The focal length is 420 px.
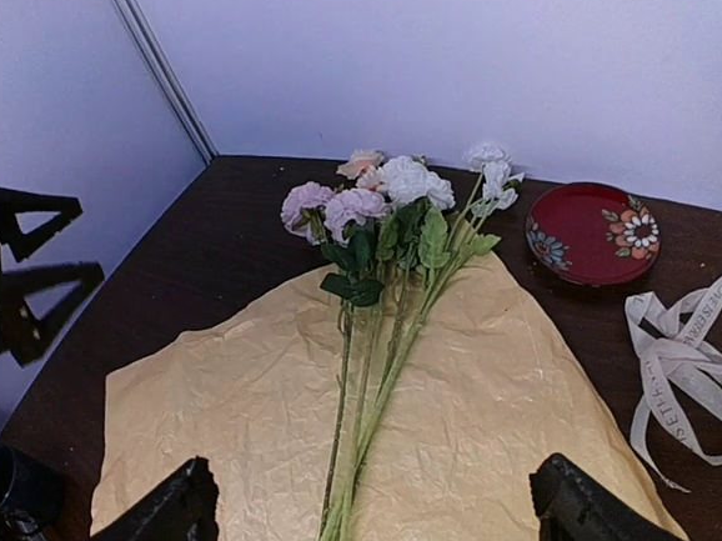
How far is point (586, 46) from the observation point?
36.2 cm

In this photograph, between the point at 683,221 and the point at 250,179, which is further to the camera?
the point at 250,179

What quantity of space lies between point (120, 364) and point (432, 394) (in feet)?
1.368

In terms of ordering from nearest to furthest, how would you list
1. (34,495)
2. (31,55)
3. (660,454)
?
(660,454) → (34,495) → (31,55)

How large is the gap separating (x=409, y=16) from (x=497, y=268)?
0.310 metres

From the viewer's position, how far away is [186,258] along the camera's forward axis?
0.614m

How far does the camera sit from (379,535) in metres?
0.299

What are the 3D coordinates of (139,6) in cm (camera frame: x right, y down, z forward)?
(-40.6, -47.4, 59.3)

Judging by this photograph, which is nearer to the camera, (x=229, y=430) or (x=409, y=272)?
(x=229, y=430)

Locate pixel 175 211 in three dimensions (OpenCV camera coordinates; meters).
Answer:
(-0.337, -0.105, 0.716)

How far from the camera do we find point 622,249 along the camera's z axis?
39.8cm

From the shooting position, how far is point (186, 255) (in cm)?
61.7

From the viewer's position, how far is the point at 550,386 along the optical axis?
1.097 feet

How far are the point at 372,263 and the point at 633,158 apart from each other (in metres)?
0.342

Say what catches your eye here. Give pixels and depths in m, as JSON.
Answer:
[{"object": "flat cream ribbon", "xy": [681, 361], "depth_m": 0.285}, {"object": "round dark red dish", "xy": [587, 230], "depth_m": 0.428}]

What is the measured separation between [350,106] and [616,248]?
408mm

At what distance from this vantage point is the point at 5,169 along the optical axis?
0.490 metres

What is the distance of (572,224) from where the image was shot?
0.440 metres
